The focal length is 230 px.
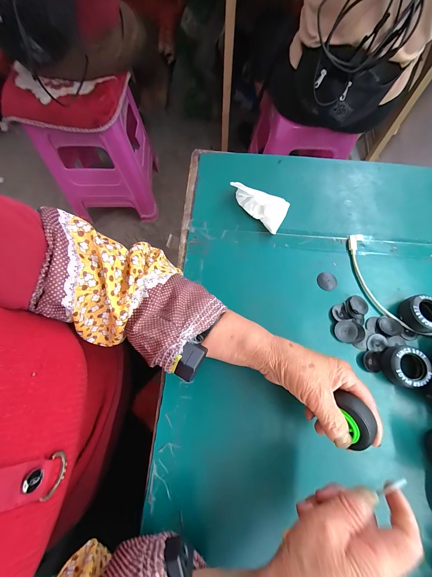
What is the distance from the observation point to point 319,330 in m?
0.31

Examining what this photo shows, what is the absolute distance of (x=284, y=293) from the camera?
0.33 metres

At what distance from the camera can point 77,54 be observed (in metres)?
0.55

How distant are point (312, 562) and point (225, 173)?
44.9 cm

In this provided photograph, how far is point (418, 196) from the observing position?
381 millimetres

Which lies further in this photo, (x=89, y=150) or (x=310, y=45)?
(x=89, y=150)

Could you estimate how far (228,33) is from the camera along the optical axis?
886mm

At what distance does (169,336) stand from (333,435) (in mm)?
173

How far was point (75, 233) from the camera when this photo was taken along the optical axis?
0.715ft

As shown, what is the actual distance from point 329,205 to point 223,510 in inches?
17.69

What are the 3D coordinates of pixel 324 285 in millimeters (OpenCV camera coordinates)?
(157, -4, 330)

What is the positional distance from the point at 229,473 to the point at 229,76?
55.88 inches

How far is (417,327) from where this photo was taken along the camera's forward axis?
1.001 feet

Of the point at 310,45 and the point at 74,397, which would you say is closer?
the point at 74,397

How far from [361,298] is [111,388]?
0.37 meters

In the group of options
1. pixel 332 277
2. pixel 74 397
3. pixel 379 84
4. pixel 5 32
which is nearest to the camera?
pixel 74 397

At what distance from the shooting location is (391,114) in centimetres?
108.2

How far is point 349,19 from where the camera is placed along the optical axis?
48.6 cm

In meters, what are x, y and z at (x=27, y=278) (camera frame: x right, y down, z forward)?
(-0.149, -0.008, 0.181)

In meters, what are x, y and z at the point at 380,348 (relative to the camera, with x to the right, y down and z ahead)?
(0.219, 0.080, 0.305)

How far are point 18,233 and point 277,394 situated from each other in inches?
12.51

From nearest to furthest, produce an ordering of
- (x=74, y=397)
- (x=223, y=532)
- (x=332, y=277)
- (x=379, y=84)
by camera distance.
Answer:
(x=74, y=397)
(x=223, y=532)
(x=332, y=277)
(x=379, y=84)
